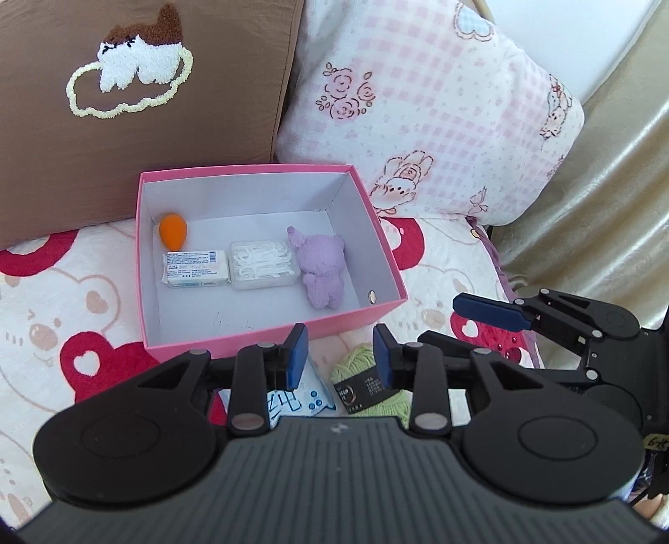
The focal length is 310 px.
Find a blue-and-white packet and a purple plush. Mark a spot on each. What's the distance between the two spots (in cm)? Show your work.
Blue-and-white packet: pixel (299, 400), depth ≈ 34.2 cm
Purple plush: pixel (322, 270), depth ≈ 41.3 cm
Difference in the image plane ≈ 15.4 cm
Depth difference = 41.3 - 34.2 = 7.1 cm
Total distance = √(difference in the image plane² + depth difference²) = √(15.4² + 7.1²) = 17.0 cm
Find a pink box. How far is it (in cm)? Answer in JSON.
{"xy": [268, 331], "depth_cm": 28.1}
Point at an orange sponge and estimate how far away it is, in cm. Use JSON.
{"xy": [172, 231], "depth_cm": 36.6}
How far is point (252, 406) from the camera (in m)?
0.066
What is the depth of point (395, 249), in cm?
53.0
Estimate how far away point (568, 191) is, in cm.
67.2
